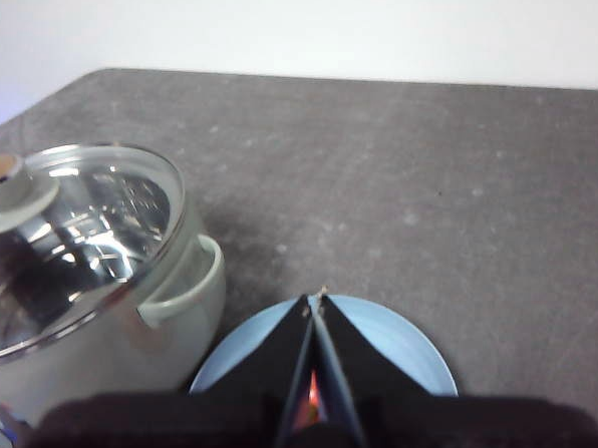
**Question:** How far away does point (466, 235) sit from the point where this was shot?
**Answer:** about 46.5 centimetres

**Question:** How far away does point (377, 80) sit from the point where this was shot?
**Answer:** about 76.8 centimetres

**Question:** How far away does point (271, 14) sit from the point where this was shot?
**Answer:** about 77.9 centimetres

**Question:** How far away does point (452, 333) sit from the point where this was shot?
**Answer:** about 38.4 centimetres

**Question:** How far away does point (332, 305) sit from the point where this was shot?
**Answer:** about 12.5 centimetres

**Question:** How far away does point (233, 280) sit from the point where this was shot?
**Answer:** about 46.9 centimetres

